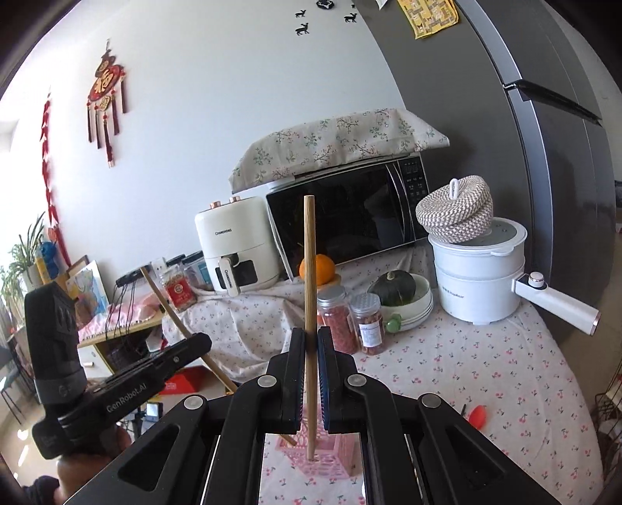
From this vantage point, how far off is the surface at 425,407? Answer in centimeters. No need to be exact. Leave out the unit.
6
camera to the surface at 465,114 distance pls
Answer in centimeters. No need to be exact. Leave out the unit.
47
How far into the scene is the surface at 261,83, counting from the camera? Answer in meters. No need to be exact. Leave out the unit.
0.74
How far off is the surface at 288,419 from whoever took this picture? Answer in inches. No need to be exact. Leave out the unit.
3
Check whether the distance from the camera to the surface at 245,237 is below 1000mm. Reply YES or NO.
YES
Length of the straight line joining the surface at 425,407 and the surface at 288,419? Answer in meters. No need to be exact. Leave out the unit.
0.04
